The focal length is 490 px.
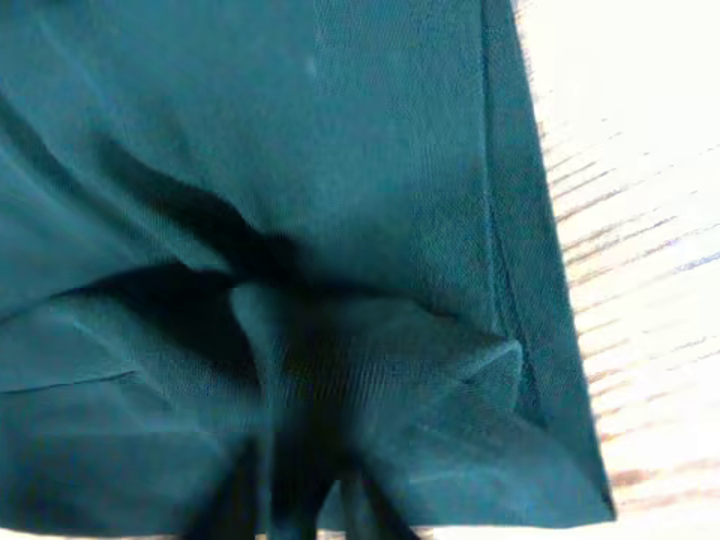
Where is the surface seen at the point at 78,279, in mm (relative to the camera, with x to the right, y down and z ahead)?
(-109, 4, 178)

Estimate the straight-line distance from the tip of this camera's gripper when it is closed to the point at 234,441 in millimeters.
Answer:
89

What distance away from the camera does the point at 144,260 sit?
0.548ft

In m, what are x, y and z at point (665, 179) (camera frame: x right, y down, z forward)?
(0.076, -0.023, 0.129)

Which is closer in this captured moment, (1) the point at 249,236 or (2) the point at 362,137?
(2) the point at 362,137

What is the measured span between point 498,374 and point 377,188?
6.9cm

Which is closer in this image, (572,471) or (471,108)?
(471,108)

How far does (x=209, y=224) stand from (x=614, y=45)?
12.0 cm

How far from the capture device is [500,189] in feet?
0.447

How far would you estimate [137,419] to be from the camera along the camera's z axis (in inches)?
7.54

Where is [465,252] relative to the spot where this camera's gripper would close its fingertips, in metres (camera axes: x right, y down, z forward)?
(0.040, -0.039, 0.049)

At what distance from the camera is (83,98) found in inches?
5.63

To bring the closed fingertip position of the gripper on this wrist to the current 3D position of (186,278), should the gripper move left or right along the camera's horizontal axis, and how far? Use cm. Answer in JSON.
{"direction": "left", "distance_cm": 5.1}

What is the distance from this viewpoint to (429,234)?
143mm

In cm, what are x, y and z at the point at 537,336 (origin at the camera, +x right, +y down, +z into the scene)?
(5.3, 2.0, 15.2)

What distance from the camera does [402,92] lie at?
0.127 m

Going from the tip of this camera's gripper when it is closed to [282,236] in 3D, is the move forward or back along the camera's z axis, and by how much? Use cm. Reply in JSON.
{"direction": "forward", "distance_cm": 5.8}

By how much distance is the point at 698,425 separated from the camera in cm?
15.7

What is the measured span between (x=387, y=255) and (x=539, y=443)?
0.267 feet

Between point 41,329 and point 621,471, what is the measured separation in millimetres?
221

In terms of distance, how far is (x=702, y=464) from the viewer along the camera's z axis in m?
0.163

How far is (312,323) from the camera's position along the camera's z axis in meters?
0.145

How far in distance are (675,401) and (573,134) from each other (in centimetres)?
8.8

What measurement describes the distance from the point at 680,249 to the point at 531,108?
5.5 centimetres
